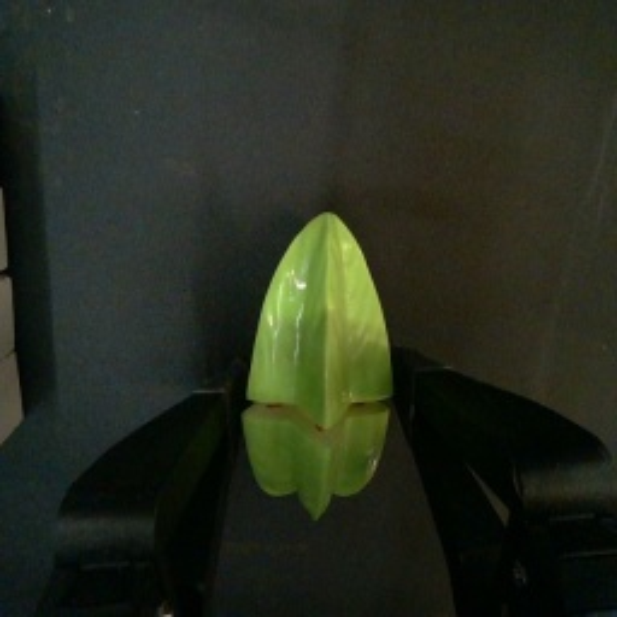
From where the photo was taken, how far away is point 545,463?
0.238 ft

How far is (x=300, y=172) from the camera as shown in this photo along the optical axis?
0.144m

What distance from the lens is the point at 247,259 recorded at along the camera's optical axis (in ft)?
0.485

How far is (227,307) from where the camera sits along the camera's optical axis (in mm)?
151

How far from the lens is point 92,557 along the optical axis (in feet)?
0.225

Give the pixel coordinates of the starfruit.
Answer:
(321, 338)

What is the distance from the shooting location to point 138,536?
69 millimetres

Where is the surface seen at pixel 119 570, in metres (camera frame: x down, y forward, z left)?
(0.036, 0.069, 0.035)

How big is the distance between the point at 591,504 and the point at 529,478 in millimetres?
13

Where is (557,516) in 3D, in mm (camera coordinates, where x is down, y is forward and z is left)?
(30, 71, -47)

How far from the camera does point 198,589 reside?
0.319ft

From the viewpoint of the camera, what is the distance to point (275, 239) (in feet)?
0.481
